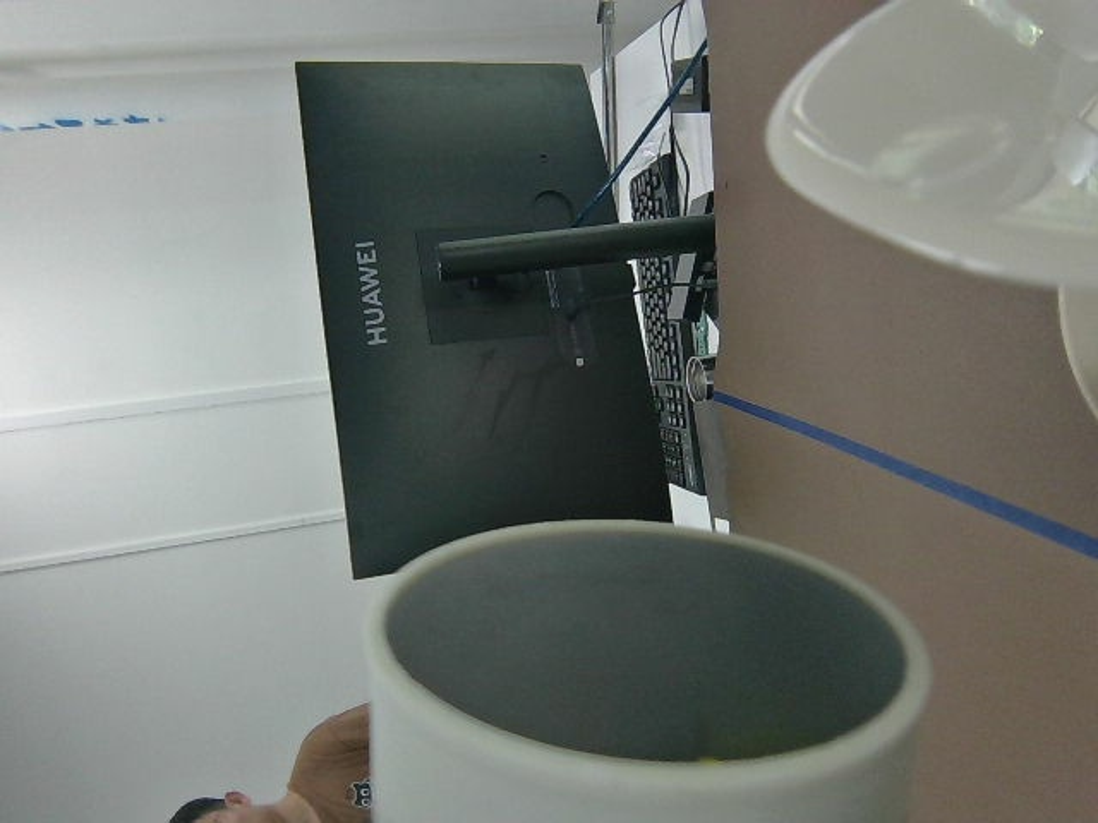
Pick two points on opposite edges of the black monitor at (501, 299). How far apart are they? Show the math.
Real size ≈ 31.1 cm
Edges: (324, 321), (631, 284)
Size in the image = √((631 - 324)² + (321 - 284)²) = 309 px
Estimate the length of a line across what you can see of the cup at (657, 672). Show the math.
Real size ≈ 10.1 cm
Edges: (371, 672), (929, 672)
Size in the image = 929 - 371 = 558 px
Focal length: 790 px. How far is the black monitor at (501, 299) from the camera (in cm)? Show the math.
Distance from the camera = focal length · real size / size in the image = 790 · 31.1 / 309 = 79.5 cm
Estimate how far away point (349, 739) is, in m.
1.922
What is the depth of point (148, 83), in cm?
192.1
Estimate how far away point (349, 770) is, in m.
1.907
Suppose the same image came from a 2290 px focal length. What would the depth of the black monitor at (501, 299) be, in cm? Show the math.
Distance from the camera = focal length · real size / size in the image = 2290 · 31.1 / 309 = 230.5 cm
